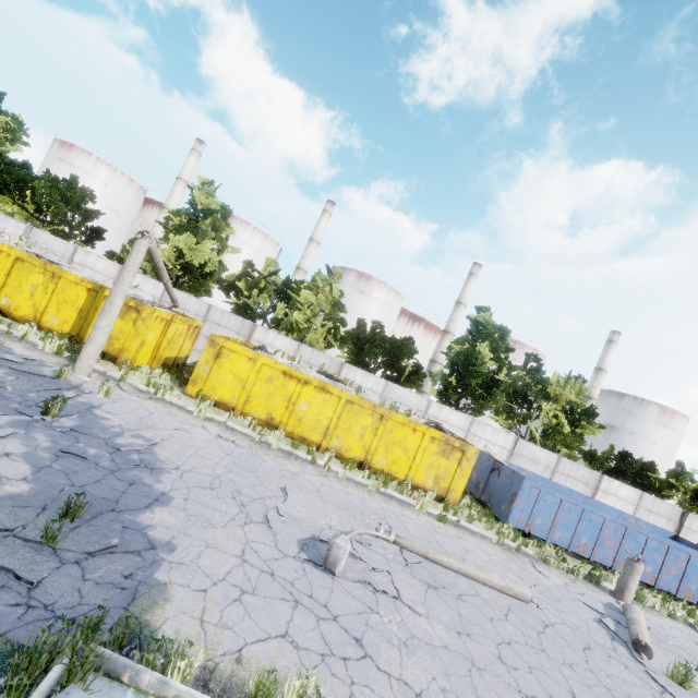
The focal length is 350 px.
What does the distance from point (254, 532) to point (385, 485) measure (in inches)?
269

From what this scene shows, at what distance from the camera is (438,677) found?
4996 millimetres

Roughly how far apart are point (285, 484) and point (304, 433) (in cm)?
449

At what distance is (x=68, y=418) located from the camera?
7699 millimetres

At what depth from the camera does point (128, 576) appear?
445 centimetres

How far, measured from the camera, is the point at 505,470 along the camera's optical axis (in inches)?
623

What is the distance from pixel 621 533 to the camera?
47.6 ft

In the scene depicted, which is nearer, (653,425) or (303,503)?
(303,503)

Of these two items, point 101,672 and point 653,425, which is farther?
point 653,425

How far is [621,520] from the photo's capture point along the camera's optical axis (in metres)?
14.5

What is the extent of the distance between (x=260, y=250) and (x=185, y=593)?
53.1 meters

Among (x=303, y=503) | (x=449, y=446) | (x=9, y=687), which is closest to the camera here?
(x=9, y=687)

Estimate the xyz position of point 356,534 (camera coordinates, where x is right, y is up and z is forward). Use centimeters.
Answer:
(17, -439, 824)

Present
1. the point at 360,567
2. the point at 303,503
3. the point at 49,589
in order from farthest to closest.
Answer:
1. the point at 303,503
2. the point at 360,567
3. the point at 49,589

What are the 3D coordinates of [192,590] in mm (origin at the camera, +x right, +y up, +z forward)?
(-2090, -3226, 4660)

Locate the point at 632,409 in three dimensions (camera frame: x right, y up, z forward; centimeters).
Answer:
(4404, -942, 5431)

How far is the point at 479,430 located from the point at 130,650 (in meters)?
20.7

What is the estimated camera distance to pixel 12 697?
2.82 meters

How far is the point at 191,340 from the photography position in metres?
18.2

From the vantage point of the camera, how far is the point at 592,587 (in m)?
11.9

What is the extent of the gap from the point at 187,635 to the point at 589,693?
7006 millimetres

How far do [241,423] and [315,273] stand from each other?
12.8 m

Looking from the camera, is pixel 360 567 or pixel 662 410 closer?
pixel 360 567
